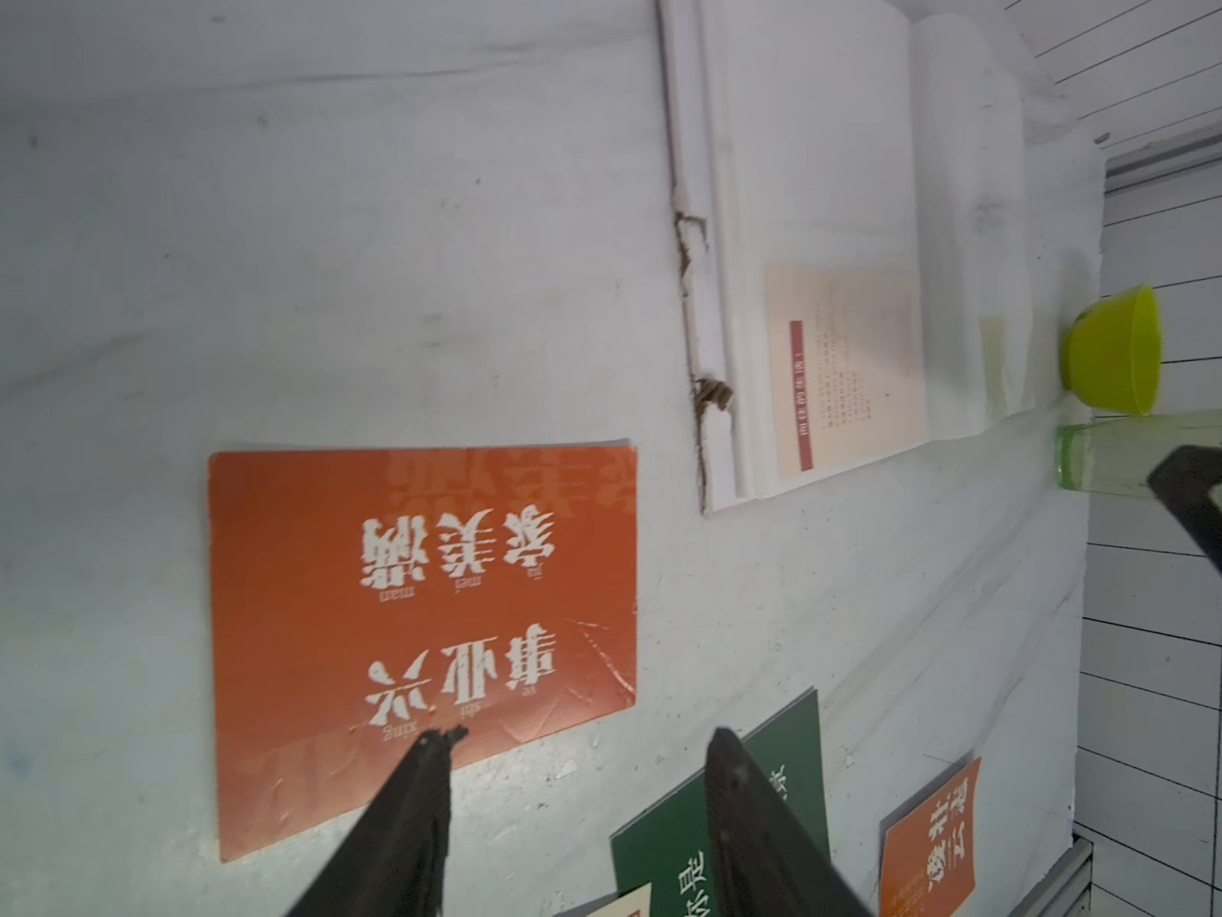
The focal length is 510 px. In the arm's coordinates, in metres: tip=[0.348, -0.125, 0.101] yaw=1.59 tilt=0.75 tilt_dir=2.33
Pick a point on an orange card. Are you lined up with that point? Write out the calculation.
Orange card: pixel (424, 581)
Spot straight below the gripper: (414, 631)
Offset right in the picture ≈ 0.002 m
Offset up in the picture ≈ 0.015 m
Picture right, in the arm's axes = (cos(yaw), sin(yaw)) = (cos(1.59), sin(1.59)) = (-0.019, 1.000)
Picture up, in the arm's axes = (-sin(yaw), cos(yaw)) = (-1.000, -0.019)
Move = offset right × picture right + offset up × picture up = 0.002 × (-0.019, 1.000) + 0.015 × (-1.000, -0.019) = (-0.015, 0.002) m
Goal = tip + move = (0.348, -0.125) + (-0.015, 0.002) = (0.333, -0.123) m
Length of the move = √((-0.015)² + 0.002²) = 0.015 m
Lined up (within 0.02 m)? 0.015 < 0.02, so yes
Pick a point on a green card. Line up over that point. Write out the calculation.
Green card: pixel (657, 848)
Spot straight below the gripper: (414, 631)
Offset right in the picture ≈ 0.105 m
Offset up in the picture ≈ -0.105 m
Picture right, in the arm's axes = (cos(yaw), sin(yaw)) = (cos(1.59), sin(1.59)) = (-0.019, 1.000)
Picture up, in the arm's axes = (-sin(yaw), cos(yaw)) = (-1.000, -0.019)
Move = offset right × picture right + offset up × picture up = 0.105 × (-0.019, 1.000) + (-0.105) × (-1.000, -0.019) = (0.103, 0.107) m
Goal = tip + move = (0.348, -0.125) + (0.103, 0.107) = (0.451, -0.018) m
Length of the move = √(0.103² + 0.107²) = 0.149 m
Lined up before moving (within 0.02 m)? 0.149 ≥ 0.02, so no
